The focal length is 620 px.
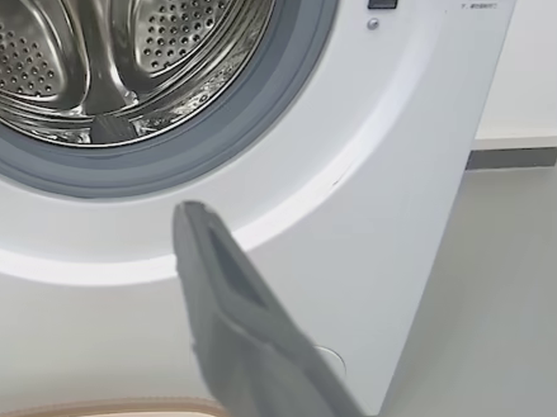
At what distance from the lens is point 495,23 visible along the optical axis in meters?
0.54

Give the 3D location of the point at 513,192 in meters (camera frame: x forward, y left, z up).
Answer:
(1.351, -0.416, 0.032)

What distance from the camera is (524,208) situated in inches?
51.28

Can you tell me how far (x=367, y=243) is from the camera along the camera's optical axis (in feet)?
2.02

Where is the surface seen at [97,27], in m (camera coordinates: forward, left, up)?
(0.793, 0.231, 0.241)

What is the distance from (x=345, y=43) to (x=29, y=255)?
31.6 centimetres

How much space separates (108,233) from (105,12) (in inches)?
15.41

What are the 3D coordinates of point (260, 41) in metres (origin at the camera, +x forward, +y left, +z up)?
(0.531, 0.015, 0.137)

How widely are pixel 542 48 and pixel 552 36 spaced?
26 millimetres

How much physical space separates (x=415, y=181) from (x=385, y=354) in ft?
0.68

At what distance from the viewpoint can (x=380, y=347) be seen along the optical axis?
699 millimetres

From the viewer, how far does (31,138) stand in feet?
1.66

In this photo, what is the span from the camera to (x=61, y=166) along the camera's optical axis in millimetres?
501

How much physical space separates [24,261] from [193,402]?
0.19 metres

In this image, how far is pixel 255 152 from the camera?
552mm

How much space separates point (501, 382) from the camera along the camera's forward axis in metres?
0.90

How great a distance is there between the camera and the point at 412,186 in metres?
0.60
